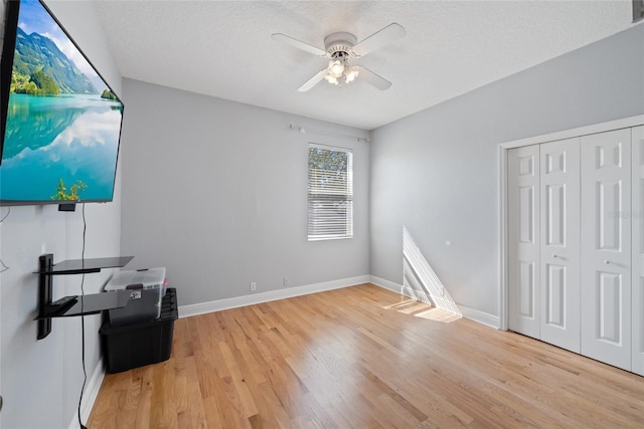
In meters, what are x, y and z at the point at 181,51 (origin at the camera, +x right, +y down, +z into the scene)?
(-1.37, -1.59, 2.43)

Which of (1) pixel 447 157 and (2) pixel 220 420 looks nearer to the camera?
(2) pixel 220 420

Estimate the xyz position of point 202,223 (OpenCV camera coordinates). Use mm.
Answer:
(-1588, 121, 3320)

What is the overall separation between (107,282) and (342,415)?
7.56 ft

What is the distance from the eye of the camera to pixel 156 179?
10.0 ft

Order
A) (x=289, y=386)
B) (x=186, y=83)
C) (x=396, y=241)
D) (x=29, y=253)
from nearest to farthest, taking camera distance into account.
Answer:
(x=29, y=253) → (x=289, y=386) → (x=186, y=83) → (x=396, y=241)

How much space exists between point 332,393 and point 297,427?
1.25 ft

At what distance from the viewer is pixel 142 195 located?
2.98 meters

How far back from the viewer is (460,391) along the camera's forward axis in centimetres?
191

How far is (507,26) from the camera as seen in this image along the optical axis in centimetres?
206

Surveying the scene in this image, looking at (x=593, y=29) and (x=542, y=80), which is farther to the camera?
(x=542, y=80)

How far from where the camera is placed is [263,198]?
147 inches

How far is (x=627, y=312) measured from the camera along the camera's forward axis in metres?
2.15

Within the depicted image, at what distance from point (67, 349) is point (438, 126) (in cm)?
433

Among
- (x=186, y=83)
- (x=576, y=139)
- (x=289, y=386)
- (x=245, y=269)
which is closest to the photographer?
(x=289, y=386)

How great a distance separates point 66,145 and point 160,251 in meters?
2.30

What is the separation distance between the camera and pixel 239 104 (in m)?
3.56

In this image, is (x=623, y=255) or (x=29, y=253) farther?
(x=623, y=255)

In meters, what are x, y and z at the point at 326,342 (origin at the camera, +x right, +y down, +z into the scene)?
(0.05, 1.34, 2.62)

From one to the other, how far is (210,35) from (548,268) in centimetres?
403

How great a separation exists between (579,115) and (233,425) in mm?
3879

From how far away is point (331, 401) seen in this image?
1.80m

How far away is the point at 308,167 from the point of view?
415 cm
